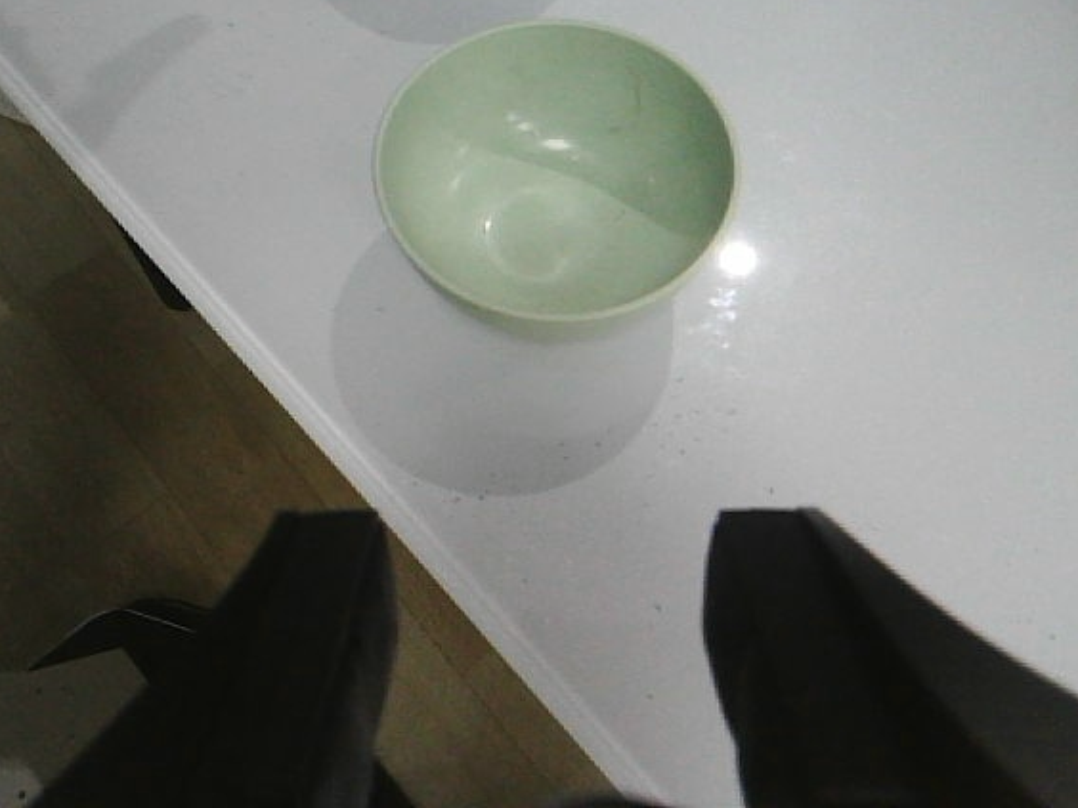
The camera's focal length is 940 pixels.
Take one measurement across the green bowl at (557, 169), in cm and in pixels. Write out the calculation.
True size ≈ 12.9 cm
Edges: (375, 170), (734, 170)
Size in the image = 734 − 375 = 359 px
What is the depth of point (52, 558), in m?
1.09
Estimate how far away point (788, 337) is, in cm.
37.9
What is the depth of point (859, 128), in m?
0.43
